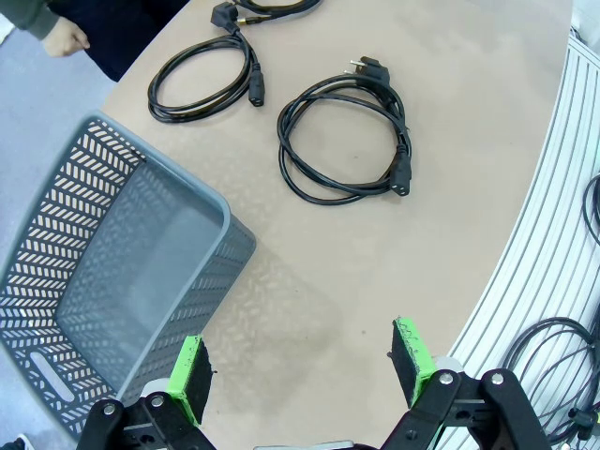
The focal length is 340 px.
Looking at the point at (362, 169) and the point at (520, 283), what sits nearer the lens is the point at (362, 169).
Measured from the camera, the point at (302, 62) is forty-two centimetres away.
Between the point at (442, 79) and the point at (362, 169), the distance is seventeen centimetres.
The point at (123, 31) appears at a camera distance of sixty-three centimetres.
The point at (214, 132) appears at a camera distance of forty-one centimetres.
From where the picture was taken, the point at (64, 88) is about one hundred fifty-five centimetres away.
The scene depth at the point at (442, 79) is thirty-nine centimetres.
